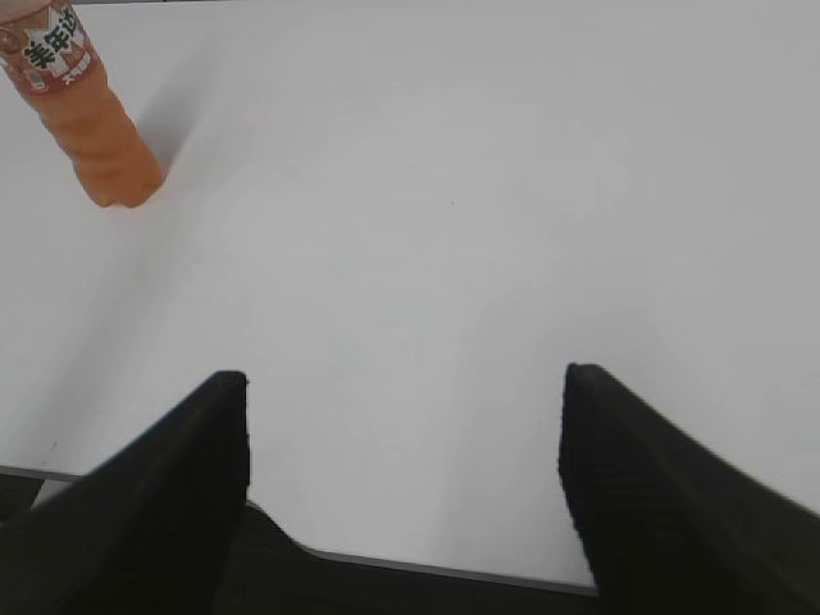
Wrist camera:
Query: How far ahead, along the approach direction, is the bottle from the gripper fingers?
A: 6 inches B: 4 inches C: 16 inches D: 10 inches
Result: D: 10 inches
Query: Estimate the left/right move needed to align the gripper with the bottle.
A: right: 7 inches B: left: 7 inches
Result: B: left: 7 inches
